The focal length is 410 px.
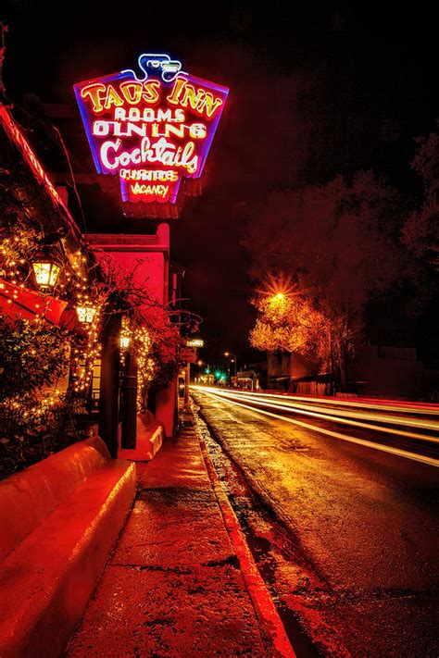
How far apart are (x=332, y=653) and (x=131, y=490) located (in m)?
3.81

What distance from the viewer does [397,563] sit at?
4.14 m

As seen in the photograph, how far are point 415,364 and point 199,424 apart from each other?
2449 centimetres

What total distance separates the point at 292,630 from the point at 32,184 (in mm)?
4560

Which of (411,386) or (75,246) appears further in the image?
(411,386)

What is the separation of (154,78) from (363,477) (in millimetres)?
12415

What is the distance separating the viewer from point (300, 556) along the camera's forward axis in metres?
4.43

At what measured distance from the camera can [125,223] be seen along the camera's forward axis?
671 inches

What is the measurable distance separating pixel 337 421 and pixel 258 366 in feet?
197

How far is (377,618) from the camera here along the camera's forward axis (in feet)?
10.4

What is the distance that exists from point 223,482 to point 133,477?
2270mm

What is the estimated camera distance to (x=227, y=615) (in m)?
3.14

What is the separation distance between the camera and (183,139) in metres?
12.3

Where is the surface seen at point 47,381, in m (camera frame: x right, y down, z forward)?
(-2.00, 0.61, 4.73)

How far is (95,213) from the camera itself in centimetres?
1709

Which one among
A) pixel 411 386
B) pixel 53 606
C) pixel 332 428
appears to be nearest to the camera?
pixel 53 606

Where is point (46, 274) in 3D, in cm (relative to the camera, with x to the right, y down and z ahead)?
(-237, -75, 559)

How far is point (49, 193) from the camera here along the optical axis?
447 cm

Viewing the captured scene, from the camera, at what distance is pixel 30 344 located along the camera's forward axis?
4.21 metres

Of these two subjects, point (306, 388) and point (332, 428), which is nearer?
point (332, 428)

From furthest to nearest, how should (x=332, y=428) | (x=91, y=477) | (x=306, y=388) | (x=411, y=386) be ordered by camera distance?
1. (x=306, y=388)
2. (x=411, y=386)
3. (x=332, y=428)
4. (x=91, y=477)

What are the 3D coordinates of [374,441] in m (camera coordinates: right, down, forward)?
(4.62, 3.37, 12.13)
